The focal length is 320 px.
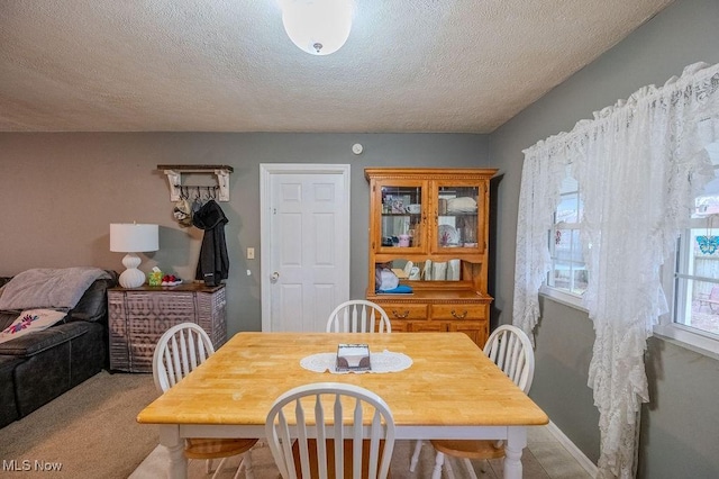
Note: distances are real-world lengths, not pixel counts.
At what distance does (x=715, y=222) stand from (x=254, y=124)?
3.17 metres

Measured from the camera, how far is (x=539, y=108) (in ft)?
7.85

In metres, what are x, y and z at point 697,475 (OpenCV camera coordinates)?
(1.35, 0.94, 1.27)

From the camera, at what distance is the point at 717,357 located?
1.21m

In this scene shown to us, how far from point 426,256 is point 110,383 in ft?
10.0

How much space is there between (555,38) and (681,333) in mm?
1512

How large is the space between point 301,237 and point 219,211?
2.78 feet

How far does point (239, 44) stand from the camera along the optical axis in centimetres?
171

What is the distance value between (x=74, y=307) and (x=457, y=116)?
3.90m

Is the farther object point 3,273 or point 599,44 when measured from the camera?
point 3,273

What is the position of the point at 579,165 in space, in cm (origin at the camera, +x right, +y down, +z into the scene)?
(130, -43, 187)

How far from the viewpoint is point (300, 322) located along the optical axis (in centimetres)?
339

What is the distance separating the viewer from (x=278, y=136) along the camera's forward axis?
3.30 m

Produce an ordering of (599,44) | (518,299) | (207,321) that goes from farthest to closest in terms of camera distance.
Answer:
(207,321) → (518,299) → (599,44)

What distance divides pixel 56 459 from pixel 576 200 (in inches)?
143

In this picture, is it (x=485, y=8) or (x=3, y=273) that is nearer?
(x=485, y=8)

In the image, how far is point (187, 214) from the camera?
3.23 meters

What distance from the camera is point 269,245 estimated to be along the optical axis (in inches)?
132

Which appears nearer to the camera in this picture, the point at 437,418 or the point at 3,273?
the point at 437,418

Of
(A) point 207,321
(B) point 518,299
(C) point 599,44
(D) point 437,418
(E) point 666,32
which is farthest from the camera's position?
(A) point 207,321

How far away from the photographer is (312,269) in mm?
3375

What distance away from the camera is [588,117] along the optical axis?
188cm

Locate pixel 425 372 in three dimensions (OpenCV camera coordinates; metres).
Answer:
(0.31, 0.62, 1.48)
